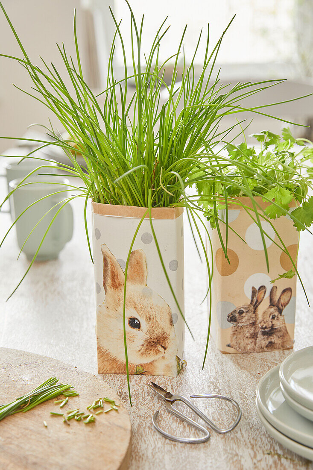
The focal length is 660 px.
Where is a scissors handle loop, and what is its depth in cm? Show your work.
Location: (187, 421)
Endpoints: (153, 414), (208, 440)
Size in the image = √((208 - 153)² + (440 - 414)²) = 61 px
Actual size ≈ 5.4 cm
Distance from the camera = focal length × actual size / size in the image = 660 × 5.4 / 61 = 58.4 cm
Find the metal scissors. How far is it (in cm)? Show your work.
Location: (197, 412)
Endpoints: (147, 384), (235, 426)
Size in the image = √((235 - 147)² + (426 - 384)²) = 98 px
Actual size ≈ 9.2 cm
Distance from the camera = focal length × actual size / size in the image = 660 × 9.2 / 98 = 62.0 cm
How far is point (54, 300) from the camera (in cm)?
89.5
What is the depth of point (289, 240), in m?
0.706
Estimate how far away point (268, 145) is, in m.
0.734
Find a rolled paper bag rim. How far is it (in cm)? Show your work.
Location: (136, 211)
Endpoints: (92, 208), (181, 213)
Size in the image = √((181 - 92)² + (213 - 208)²) = 89 px
Actual size ≈ 8.9 cm
Distance from the camera = focal length × actual size / size in the image = 660 × 8.9 / 89 = 66.0 cm
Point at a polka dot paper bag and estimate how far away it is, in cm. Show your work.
Location: (141, 290)
Endpoints: (134, 208), (143, 373)
Size in the image = √((143 - 134)² + (373 - 208)²) = 165 px
Actual size ≈ 16.8 cm
Distance from the camera = focal length × actual size / size in the image = 660 × 16.8 / 165 = 67.2 cm
